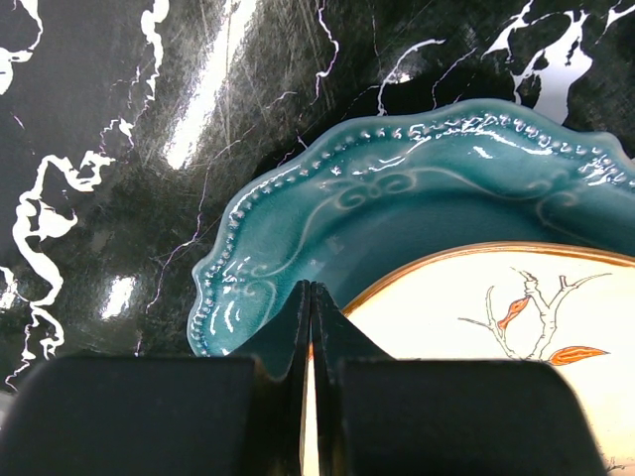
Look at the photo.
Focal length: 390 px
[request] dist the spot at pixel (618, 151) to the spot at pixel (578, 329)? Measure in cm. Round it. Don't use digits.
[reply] eight centimetres
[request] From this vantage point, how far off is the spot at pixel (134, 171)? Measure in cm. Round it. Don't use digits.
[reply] fifteen centimetres
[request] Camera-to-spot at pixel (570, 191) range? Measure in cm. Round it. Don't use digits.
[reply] thirteen centimetres
